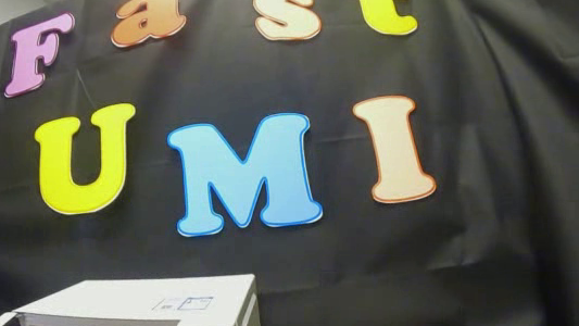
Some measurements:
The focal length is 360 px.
The depth at pixel [211, 78] is 0.860 m.
The depth of pixel [415, 176] is 0.815 m.
From the lens, pixel [120, 253] is about 0.754 m away.
The distance from the camera to pixel [183, 117] comes out to 0.835 m.
The range from the camera to pixel [337, 124] is 0.844 m.
The segment joining pixel [211, 78] and pixel [206, 211] has a length of 0.385 m.
